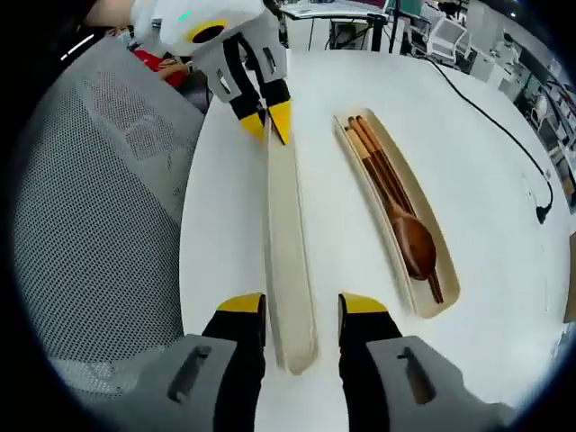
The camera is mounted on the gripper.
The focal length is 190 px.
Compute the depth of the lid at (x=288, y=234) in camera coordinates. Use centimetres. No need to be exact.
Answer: ~14 cm
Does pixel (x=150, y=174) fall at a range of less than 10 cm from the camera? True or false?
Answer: false
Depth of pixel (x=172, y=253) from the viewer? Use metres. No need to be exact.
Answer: ~0.19 m
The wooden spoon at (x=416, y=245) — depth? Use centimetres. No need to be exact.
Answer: ~14 cm
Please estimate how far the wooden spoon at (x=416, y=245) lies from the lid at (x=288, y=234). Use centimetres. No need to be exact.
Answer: ~11 cm
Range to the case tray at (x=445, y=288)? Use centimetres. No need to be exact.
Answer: ~12 cm
